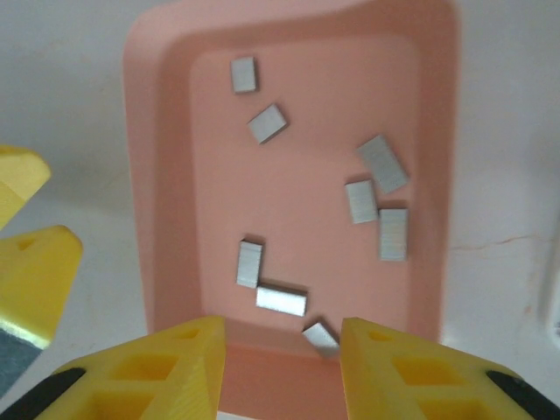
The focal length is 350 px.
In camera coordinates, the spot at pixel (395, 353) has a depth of 7.0 cm.
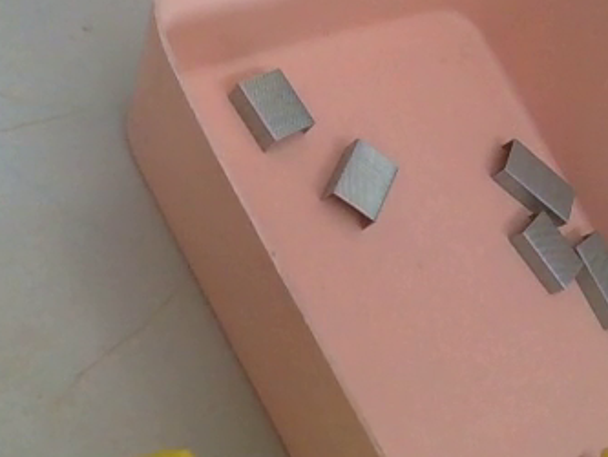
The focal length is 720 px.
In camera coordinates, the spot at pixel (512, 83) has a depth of 21.1 cm.
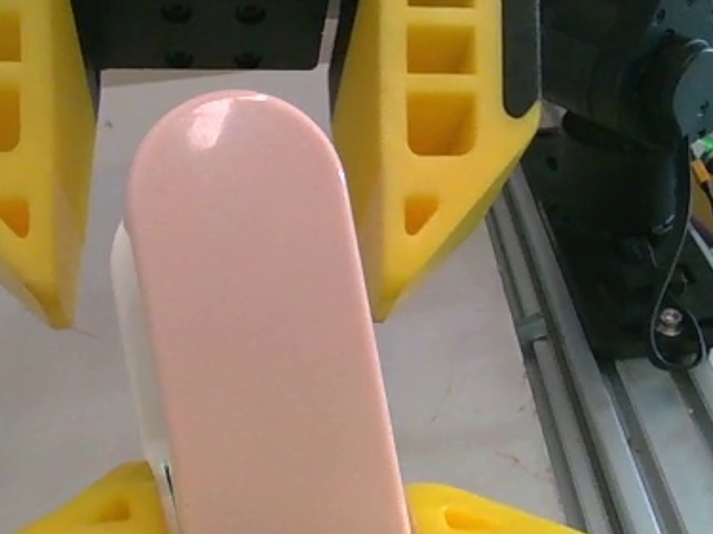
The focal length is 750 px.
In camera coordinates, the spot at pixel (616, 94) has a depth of 32.5 cm.
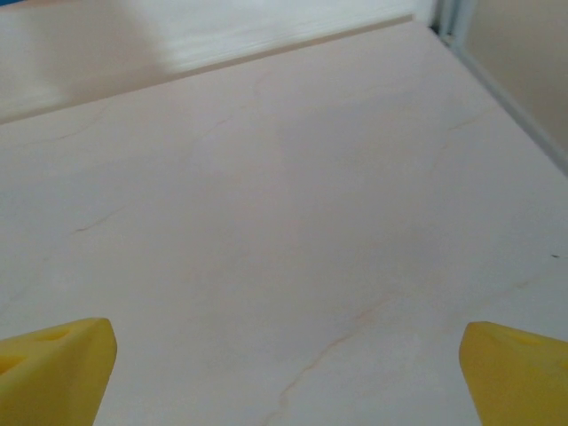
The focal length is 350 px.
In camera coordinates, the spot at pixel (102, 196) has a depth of 37.2 cm.
